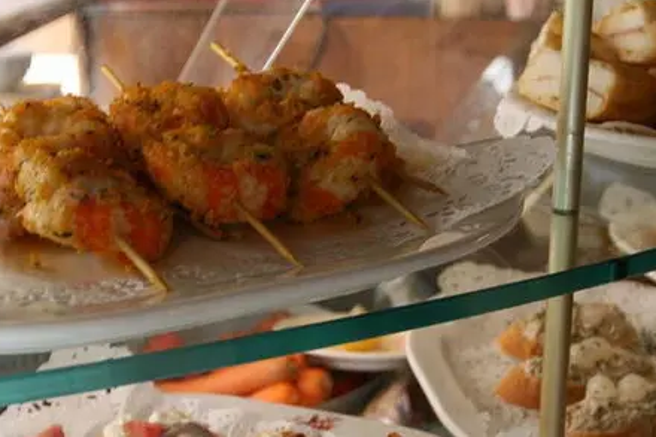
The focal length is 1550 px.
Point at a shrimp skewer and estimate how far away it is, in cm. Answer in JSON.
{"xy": [203, 158], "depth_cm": 69.6}
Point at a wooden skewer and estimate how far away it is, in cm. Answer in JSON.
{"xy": [239, 208], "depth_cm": 68.9}
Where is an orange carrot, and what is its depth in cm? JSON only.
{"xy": [234, 378], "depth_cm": 95.7}
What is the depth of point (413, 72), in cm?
92.7
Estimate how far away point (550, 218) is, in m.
0.759
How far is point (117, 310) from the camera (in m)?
0.633
